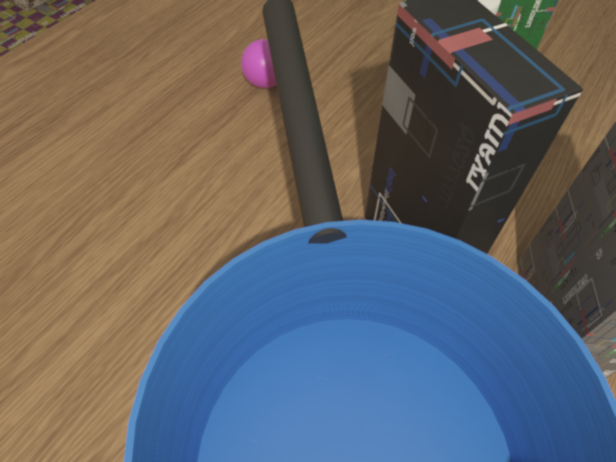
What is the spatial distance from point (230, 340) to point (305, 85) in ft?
0.518

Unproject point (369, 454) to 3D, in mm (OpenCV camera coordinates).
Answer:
(37, 134, 289)

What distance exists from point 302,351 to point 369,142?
0.210m

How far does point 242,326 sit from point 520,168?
17.5 centimetres

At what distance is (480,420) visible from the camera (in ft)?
0.984

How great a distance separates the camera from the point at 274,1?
0.314 m

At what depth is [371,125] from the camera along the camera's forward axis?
1.491 feet

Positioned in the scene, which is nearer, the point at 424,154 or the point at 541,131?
the point at 541,131

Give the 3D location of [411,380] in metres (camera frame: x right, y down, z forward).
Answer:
(0.068, 0.098, 0.314)

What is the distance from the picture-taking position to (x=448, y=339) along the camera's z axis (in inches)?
12.17

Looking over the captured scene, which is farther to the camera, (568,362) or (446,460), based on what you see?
(446,460)

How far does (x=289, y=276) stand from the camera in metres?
0.275

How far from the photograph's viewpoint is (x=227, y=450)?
290mm

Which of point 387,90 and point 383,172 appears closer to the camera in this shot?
point 387,90

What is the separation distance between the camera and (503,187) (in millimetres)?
247

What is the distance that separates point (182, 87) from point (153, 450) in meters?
0.370

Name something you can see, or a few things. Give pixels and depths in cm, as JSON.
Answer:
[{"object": "box", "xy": [462, 121], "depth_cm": 22.8}]

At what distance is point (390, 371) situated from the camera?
31.8cm
